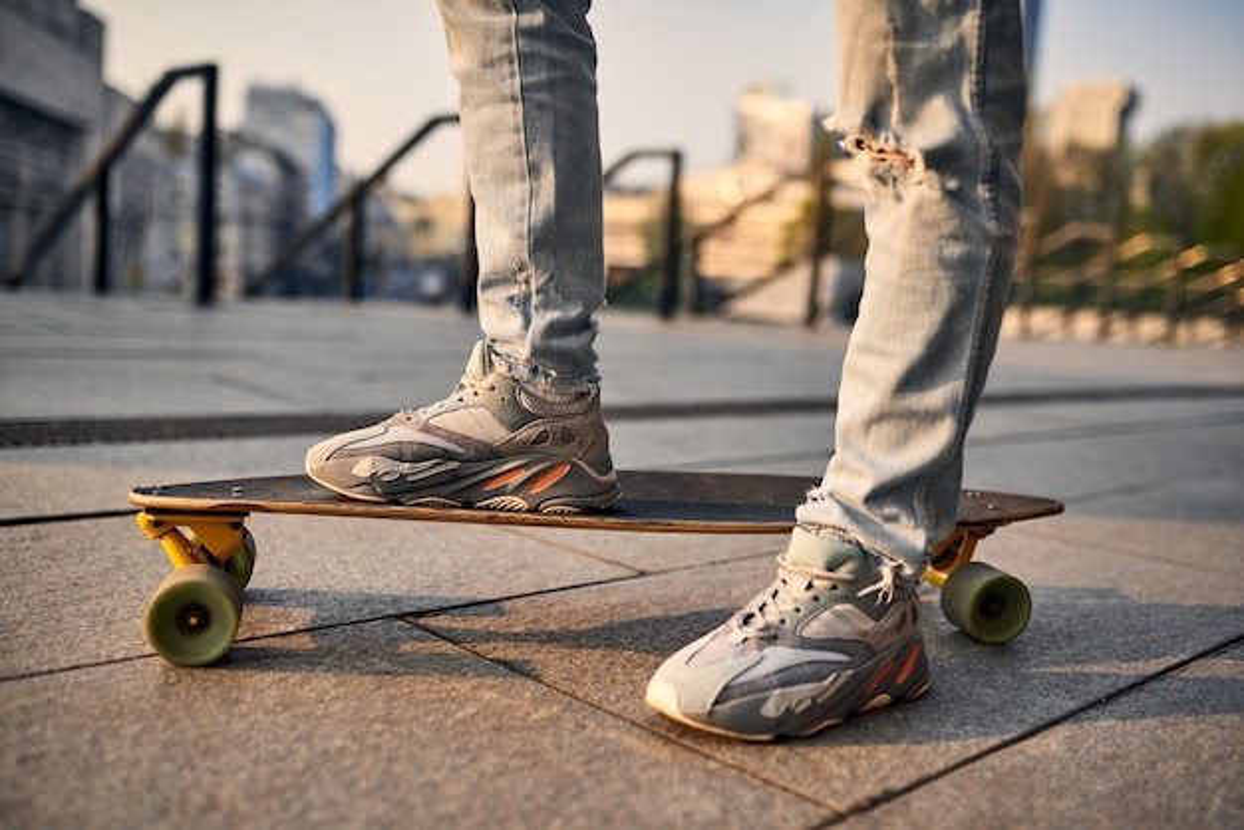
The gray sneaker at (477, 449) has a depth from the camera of 1.62 m.
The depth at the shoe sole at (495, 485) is 1.63 m.
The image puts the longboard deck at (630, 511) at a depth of 1.65 m.
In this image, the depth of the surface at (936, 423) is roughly 1.40 m.
